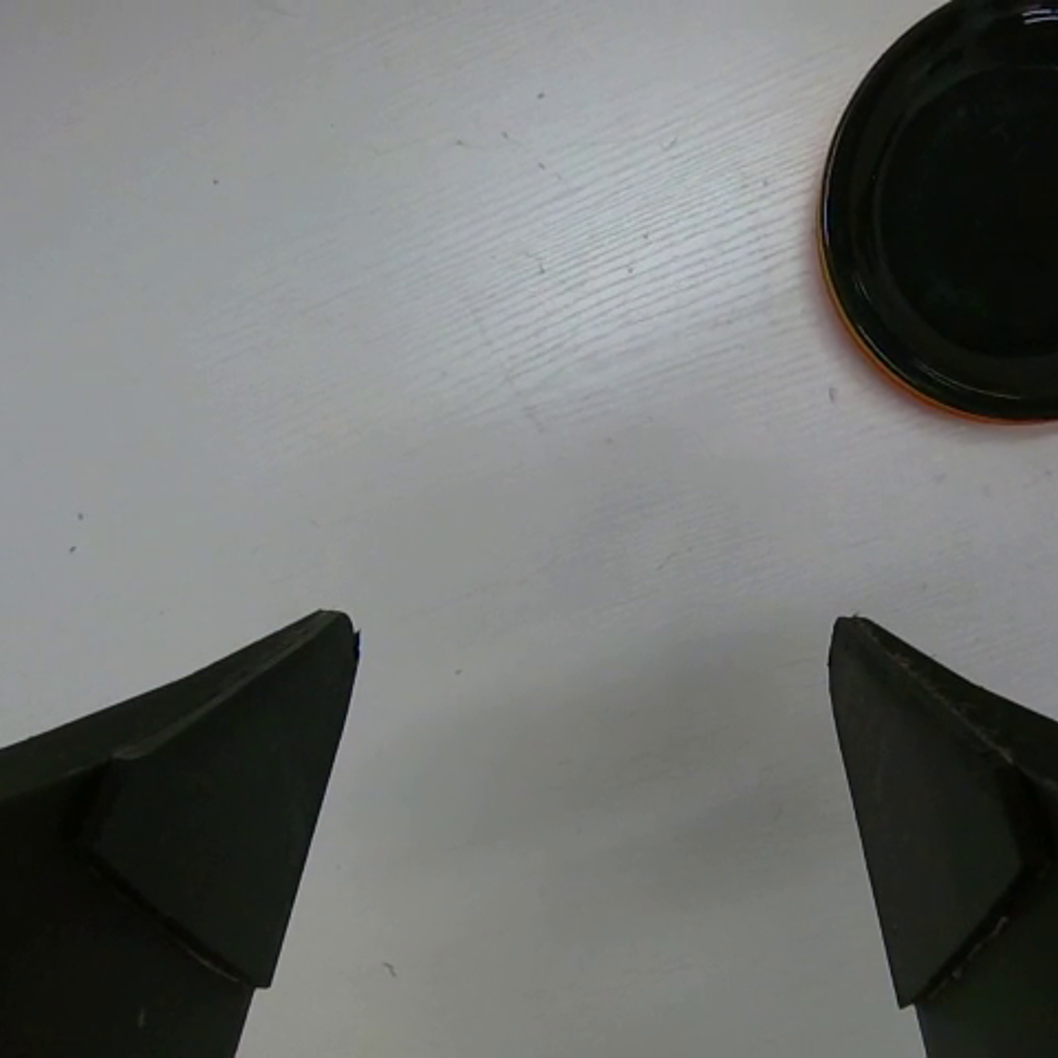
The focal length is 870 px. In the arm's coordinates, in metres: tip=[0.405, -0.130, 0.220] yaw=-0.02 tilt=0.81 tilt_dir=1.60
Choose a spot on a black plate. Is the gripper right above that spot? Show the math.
Black plate: at (1043, 192)
Where the gripper would land: (638, 541)
Gap right in the picture ≈ 0.147 m
Gap up in the picture ≈ 0.129 m
Picture right, in the arm's axes = (cos(yaw), sin(yaw)) = (cos(-0.02), sin(-0.02)) = (1.000, -0.020)
Picture up, in the arm's axes = (-sin(yaw), cos(yaw)) = (0.020, 1.000)
Move = gap right × picture right + gap up × picture up = 0.147 × (1.000, -0.020) + 0.129 × (0.020, 1.000) = (0.150, 0.126) m
Goal = tip + move = (0.405, -0.130) + (0.150, 0.126) = (0.555, -0.004) m
Distance to move = √(0.150² + 0.126²) = 0.196 m
Lined up (within 0.02 m)? 0.196 ≥ 0.02, so no
